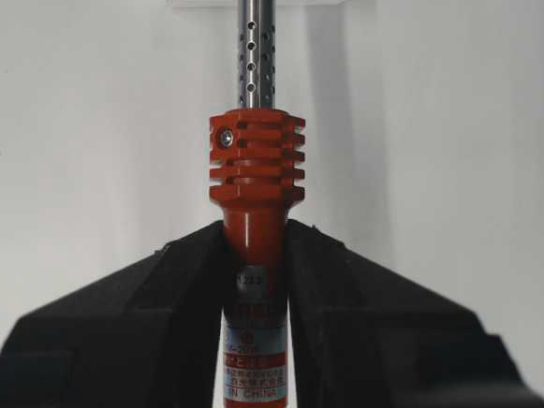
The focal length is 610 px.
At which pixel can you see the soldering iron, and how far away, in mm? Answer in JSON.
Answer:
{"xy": [255, 198], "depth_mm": 144}

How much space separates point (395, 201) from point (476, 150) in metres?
0.03

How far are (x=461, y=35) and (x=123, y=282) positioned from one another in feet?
0.52

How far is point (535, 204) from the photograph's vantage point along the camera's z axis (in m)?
0.23

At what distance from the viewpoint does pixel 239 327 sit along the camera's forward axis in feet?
0.48

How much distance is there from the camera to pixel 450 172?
21.8cm

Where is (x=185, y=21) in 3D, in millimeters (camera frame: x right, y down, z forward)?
(-27, -58, 193)

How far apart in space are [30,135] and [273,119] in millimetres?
89

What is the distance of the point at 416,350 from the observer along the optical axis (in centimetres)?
7.4

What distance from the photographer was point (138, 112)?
0.644 feet

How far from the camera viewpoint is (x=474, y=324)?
0.257 ft

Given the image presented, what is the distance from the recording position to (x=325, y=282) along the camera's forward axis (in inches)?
3.93

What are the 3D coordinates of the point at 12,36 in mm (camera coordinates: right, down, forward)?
(-80, -52, 186)

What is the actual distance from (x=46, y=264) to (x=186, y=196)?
0.05 metres

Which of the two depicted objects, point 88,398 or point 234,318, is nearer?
point 88,398

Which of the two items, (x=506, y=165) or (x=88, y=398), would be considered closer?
(x=88, y=398)

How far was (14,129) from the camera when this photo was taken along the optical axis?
0.19 m

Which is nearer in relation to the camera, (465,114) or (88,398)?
(88,398)
